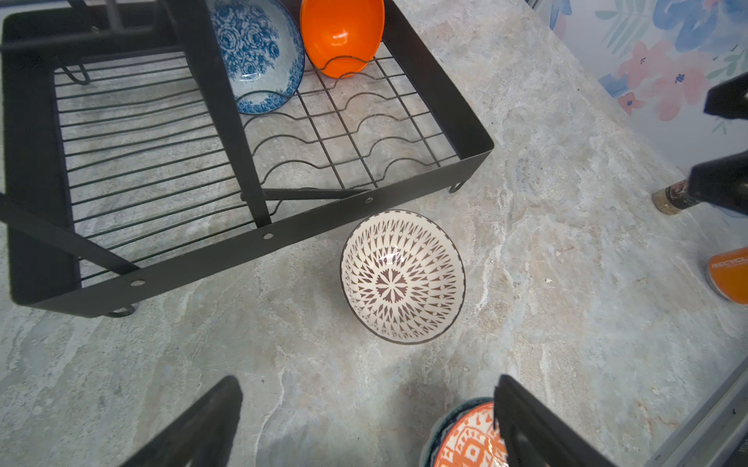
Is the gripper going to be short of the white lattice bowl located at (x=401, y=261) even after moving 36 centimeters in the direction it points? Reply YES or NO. NO.
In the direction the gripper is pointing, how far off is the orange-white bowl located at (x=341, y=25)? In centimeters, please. About 36.6 centimeters along the axis.
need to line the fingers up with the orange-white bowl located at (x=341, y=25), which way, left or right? Left, no doubt.
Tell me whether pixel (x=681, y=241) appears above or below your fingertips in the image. In the image, pixel (x=681, y=241) is above the fingertips.
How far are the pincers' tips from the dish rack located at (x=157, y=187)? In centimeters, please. I estimate 30.4 centimeters.
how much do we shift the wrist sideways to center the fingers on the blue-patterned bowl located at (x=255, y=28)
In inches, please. Around 4.8 inches to the left.
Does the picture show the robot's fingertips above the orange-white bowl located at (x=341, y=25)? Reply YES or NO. NO.
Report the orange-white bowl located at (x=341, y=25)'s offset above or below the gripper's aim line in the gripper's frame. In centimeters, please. Go 16.9 centimeters up.
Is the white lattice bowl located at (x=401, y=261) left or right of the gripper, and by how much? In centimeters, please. 3.8 centimeters to the right.
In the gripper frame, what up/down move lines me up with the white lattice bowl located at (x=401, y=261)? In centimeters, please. It's 5.8 centimeters down.
